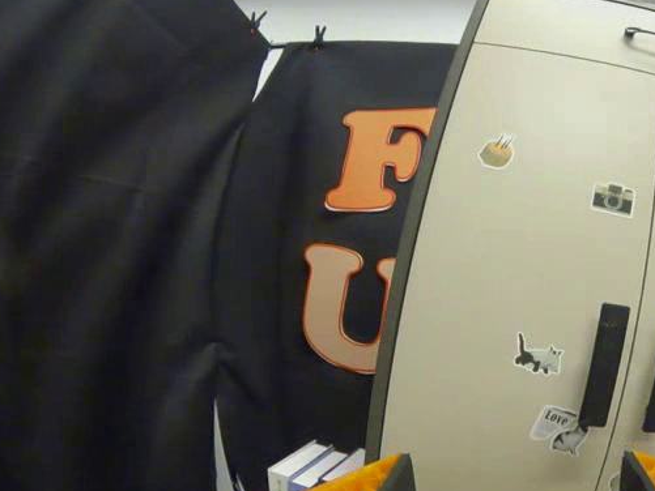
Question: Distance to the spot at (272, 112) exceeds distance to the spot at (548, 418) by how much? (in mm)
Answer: 822

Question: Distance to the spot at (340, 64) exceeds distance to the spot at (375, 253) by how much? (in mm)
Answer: 164

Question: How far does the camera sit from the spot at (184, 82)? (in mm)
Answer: 933

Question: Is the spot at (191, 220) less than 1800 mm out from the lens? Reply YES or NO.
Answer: YES

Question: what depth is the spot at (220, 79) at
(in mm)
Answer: 1052

